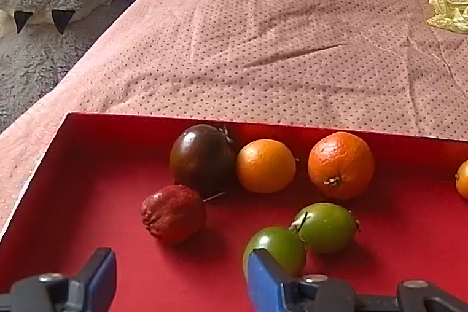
Q1. Is the wrinkled red fruit at pixel <173, 214> wider than 7 centimetres across? Answer yes or no.
A1. No.

Q2. Given the location of the wrinkled red fruit at pixel <173, 214>, what camera-frame translation (left/right, up/down, forward/back) would bring the dark tomato at pixel <201, 158> to it?
A2. Left by 1.5 centimetres; down by 2.8 centimetres; back by 2.6 centimetres.

